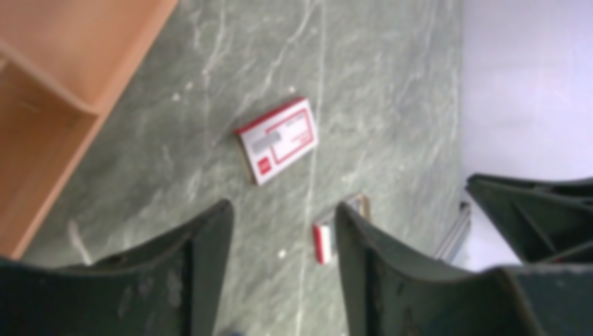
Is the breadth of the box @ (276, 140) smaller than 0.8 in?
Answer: nope
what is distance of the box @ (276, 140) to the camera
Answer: 8.4 in
